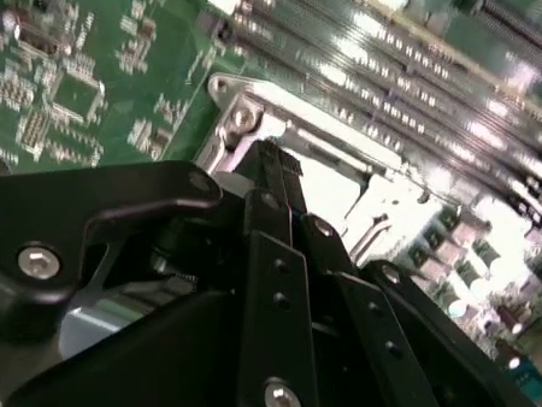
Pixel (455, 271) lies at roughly 22.0 centimeters from the camera.
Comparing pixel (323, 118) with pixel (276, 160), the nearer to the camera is pixel (276, 160).
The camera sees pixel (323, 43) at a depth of 16.6 centimeters.
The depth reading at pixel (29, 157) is 18.0 centimeters.
